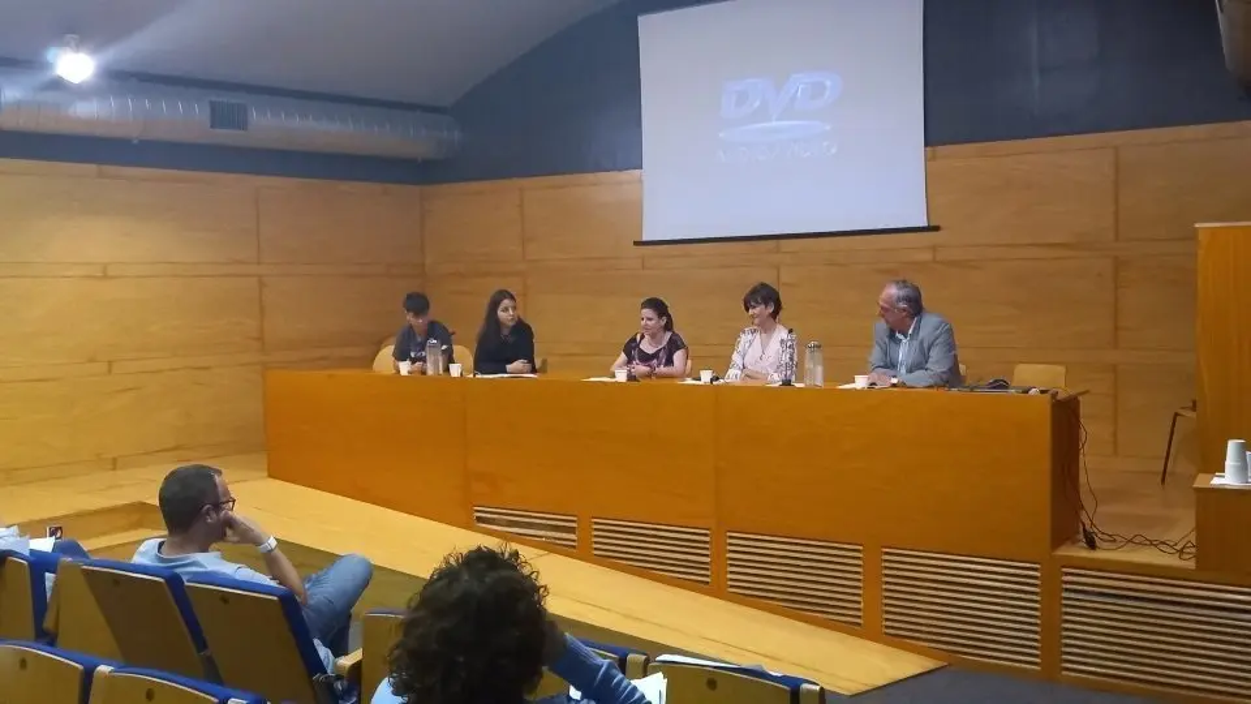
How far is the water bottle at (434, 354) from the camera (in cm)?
634.4
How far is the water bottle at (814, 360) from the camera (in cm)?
529.3
